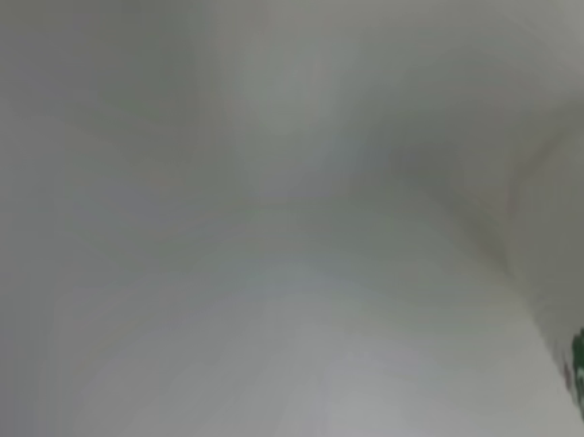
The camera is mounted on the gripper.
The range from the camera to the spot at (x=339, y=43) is 22 cm.
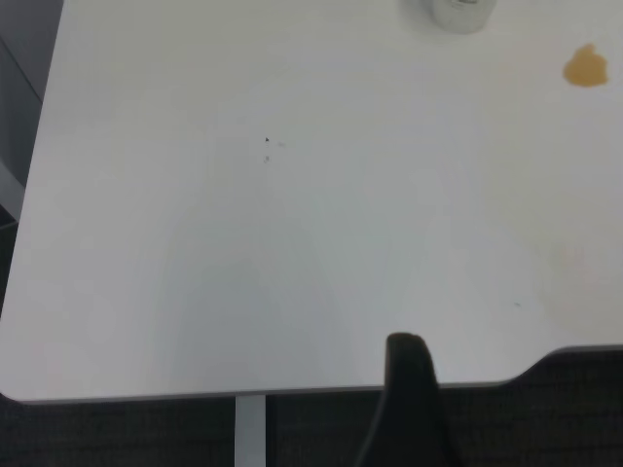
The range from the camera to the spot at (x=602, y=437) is 114 cm.
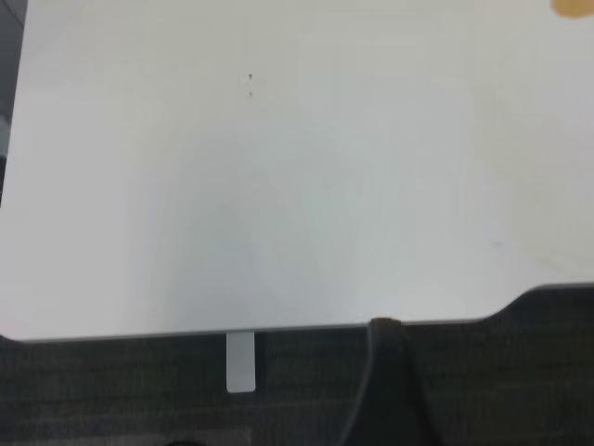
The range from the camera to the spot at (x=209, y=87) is 52 cm.
